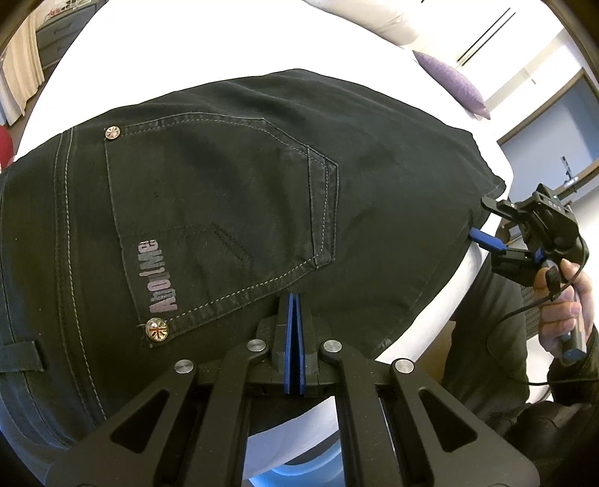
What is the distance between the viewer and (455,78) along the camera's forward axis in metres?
0.64
